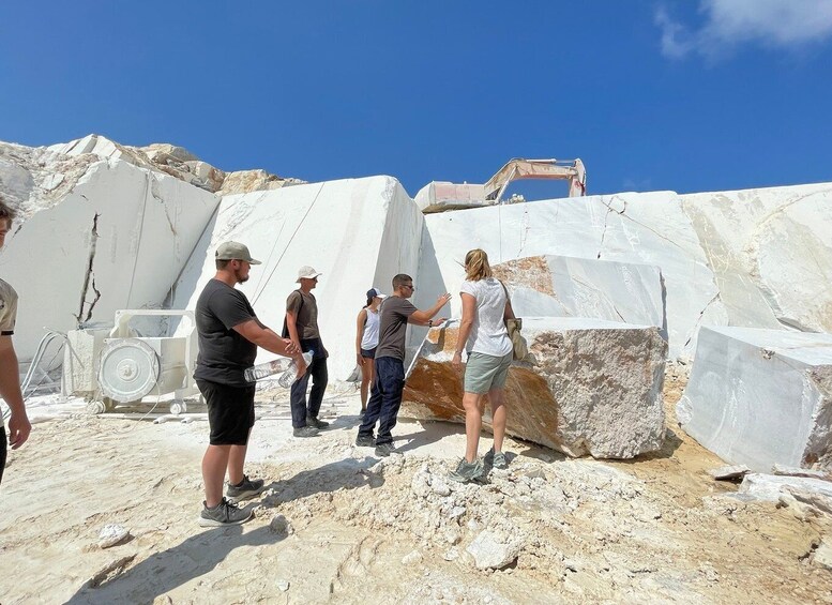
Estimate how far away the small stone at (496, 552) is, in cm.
192.8
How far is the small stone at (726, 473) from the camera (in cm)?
296.9
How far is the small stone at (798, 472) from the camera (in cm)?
272.5
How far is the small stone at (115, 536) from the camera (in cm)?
202.9
